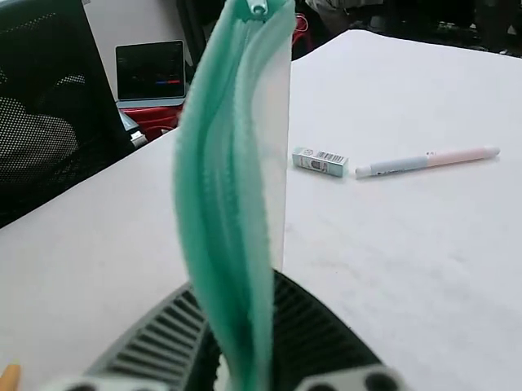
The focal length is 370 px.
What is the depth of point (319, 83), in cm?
51.8
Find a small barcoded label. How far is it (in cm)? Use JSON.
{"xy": [332, 158], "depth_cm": 37.5}
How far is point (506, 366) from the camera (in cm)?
22.0
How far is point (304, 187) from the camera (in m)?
0.365
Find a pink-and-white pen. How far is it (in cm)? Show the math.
Position in the image: (432, 159)
Edge pixels: (356, 171), (499, 148)
Apparent size = √((499 - 356)² + (171 - 148)²) = 145 px
True size ≈ 13.7 cm
Distance from the camera = focal length · true size / apparent size = 370 · 13.7 / 145 = 35.0 cm
